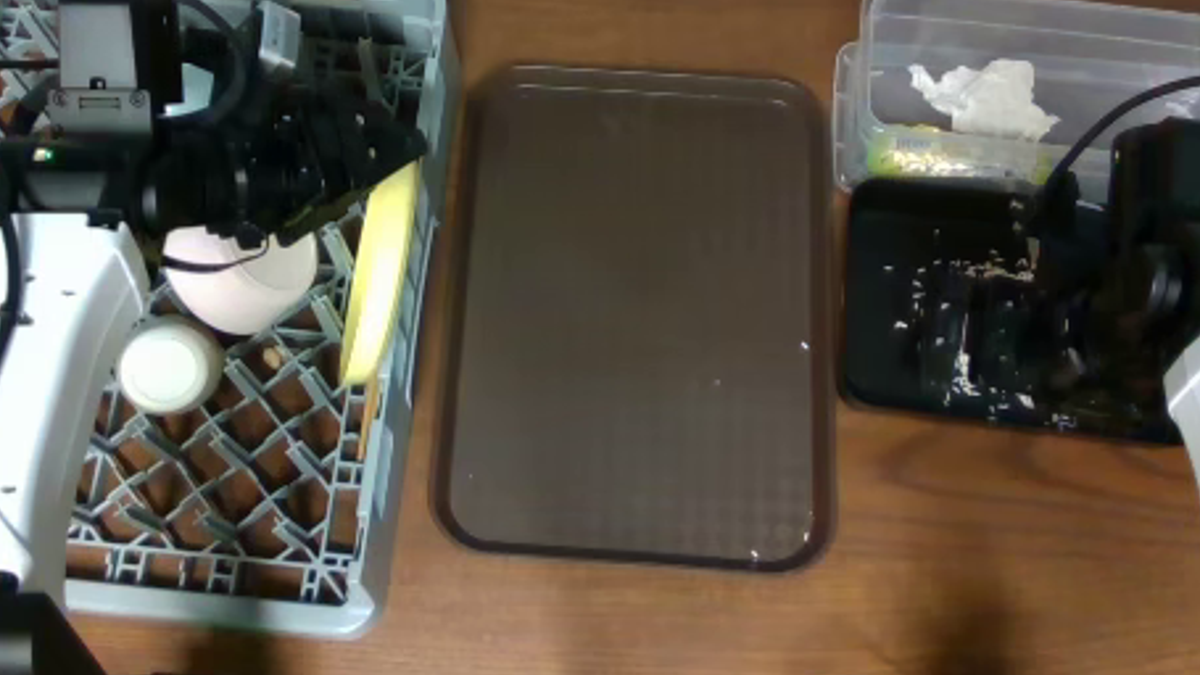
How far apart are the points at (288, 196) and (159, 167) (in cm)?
12.5
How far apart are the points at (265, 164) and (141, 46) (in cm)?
9.6
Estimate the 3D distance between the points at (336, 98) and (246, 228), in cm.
10.3
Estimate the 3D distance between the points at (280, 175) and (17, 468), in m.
0.265
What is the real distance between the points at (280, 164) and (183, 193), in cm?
8.1
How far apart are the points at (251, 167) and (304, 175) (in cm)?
2.9
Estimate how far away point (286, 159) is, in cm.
67.8
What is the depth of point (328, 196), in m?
0.687
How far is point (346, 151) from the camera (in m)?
0.676
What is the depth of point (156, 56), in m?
0.617
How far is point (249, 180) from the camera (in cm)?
66.3
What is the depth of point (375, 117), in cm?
71.3
